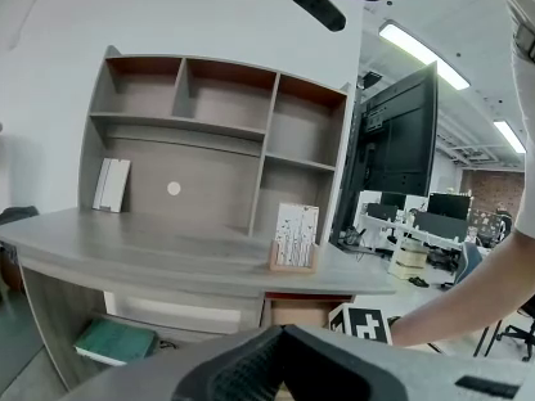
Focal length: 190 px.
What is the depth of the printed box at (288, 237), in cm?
42.8
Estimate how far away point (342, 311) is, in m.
0.240
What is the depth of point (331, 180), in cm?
66.4
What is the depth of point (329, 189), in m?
0.670
